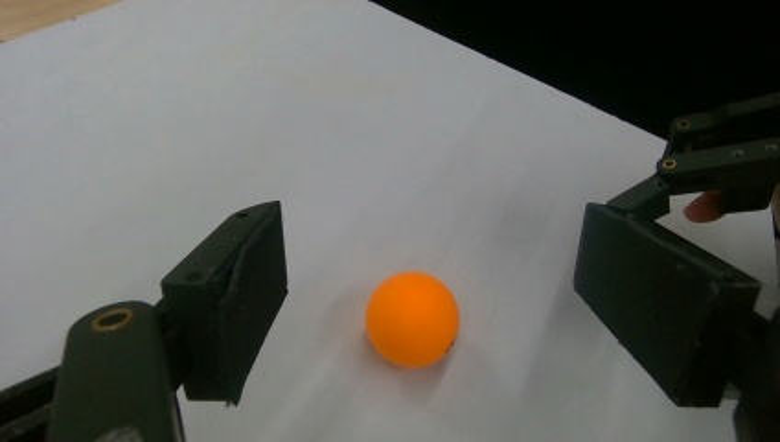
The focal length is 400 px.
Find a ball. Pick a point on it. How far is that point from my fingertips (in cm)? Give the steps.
Where the fingertips would meet: pixel (425, 228), depth ~ 11.2 cm
Ball: pixel (412, 319), depth ~ 15.6 cm
Ahead = object depth - fingertip depth = 15.6 - 11.2 = 4.4 cm
Right of the fingertips ~ -0.1 cm
Down from the fingertips ~ 3.6 cm
Straight-line distance = sqrt(ahead**2 + right**2 + down**2) = sqrt(4.4**2 + (-0.1)**2 + 3.6**2) = 5.7 cm
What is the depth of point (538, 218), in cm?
25.0
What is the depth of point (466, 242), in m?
0.229
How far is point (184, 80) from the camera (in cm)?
26.2
